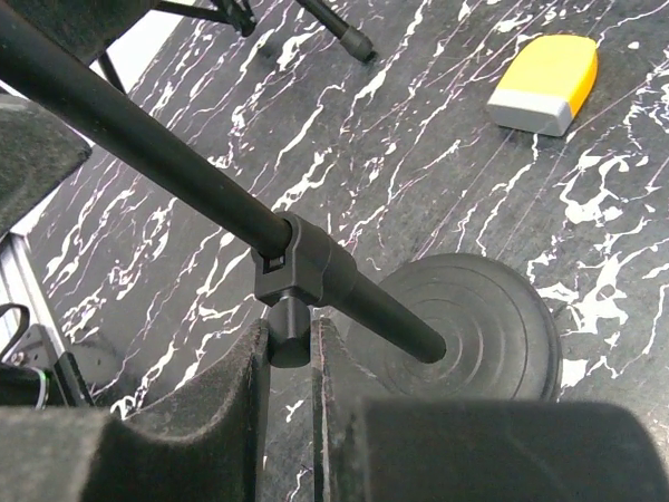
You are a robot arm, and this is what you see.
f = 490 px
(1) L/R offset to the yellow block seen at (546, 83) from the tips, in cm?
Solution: Roughly 13.4 centimeters right.
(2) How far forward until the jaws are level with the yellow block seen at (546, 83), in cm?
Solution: Approx. 16.0 centimeters.
